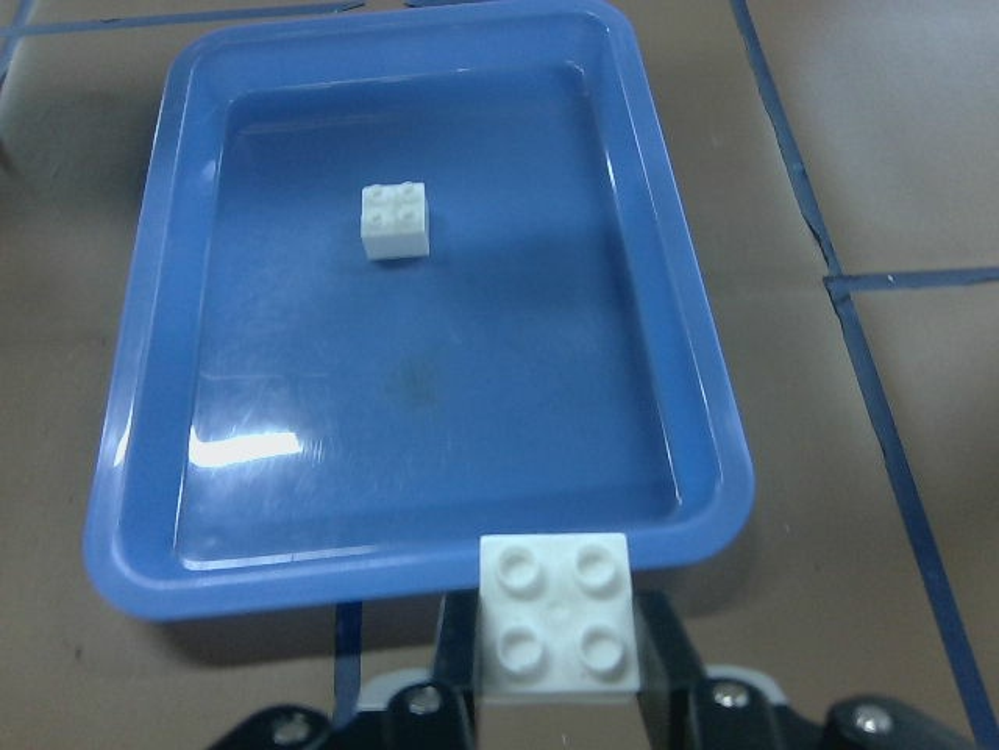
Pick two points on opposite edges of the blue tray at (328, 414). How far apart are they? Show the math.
True span: about 26.1 cm
Edges: (122, 332), (696, 271)
Span in pixels = sqrt((696 - 122)^2 + (332 - 271)^2) = 577 px
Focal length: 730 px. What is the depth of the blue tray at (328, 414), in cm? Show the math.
Depth = focal length * true span / span in pixels = 730 * 26.1 / 577 = 33.0 cm
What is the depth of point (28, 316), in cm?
37.2
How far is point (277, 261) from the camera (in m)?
0.380
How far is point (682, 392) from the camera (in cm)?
31.8
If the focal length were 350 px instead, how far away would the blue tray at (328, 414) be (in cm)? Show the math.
Depth = focal length * true span / span in pixels = 350 * 26.1 / 577 = 15.8 cm
